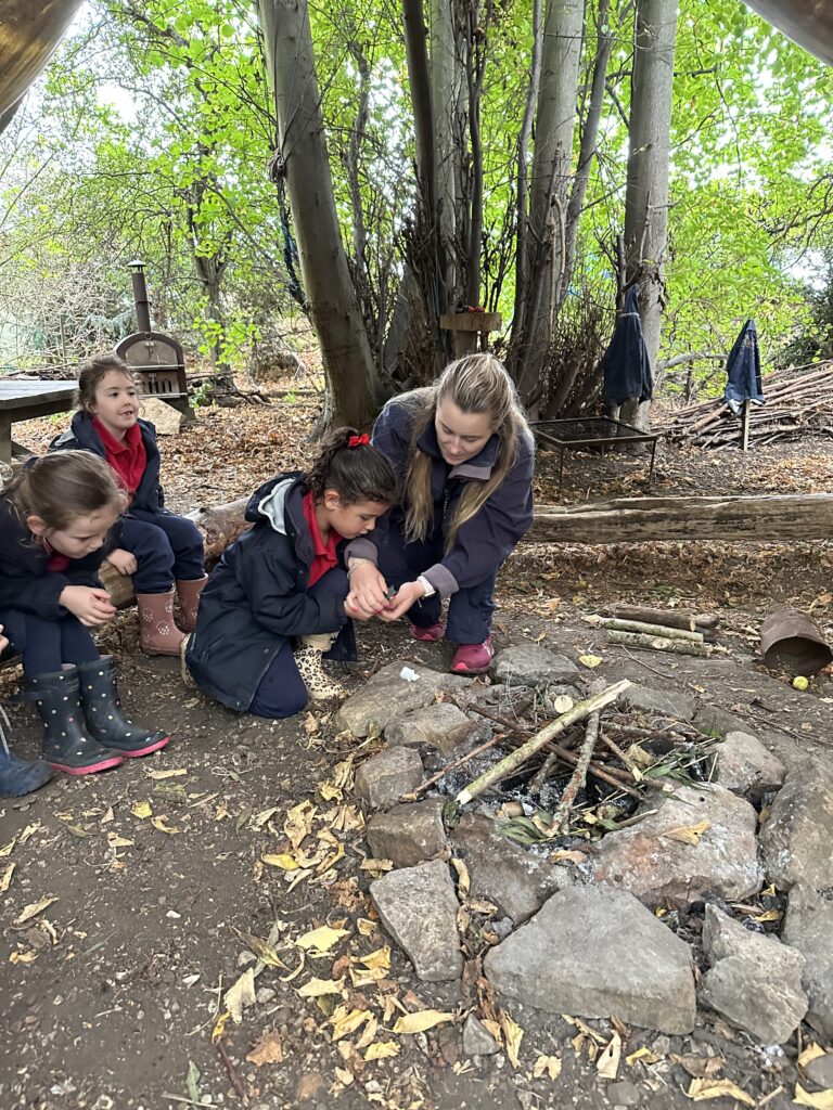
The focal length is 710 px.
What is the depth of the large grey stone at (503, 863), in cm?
175.7
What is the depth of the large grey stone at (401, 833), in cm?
186.1
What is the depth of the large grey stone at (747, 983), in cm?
147.2
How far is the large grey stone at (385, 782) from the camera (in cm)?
208.4
